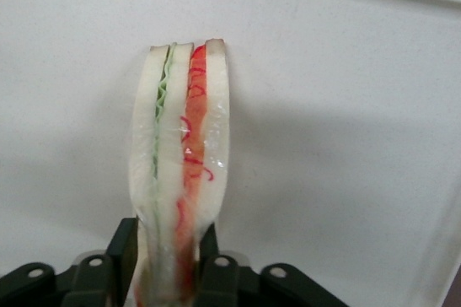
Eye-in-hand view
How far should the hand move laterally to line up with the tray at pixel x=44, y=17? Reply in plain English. The left/right displacement of the tray relative to the tool tip is 8.1 centimeters to the left.
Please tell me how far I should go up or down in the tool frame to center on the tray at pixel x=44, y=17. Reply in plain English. In the gripper's own frame, the vertical correction needed to align with the tray at pixel x=44, y=17 is 11.5 centimeters up.
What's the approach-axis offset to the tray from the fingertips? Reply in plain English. Along where the gripper points, the separation between its tips and the tray is 6.0 centimeters.
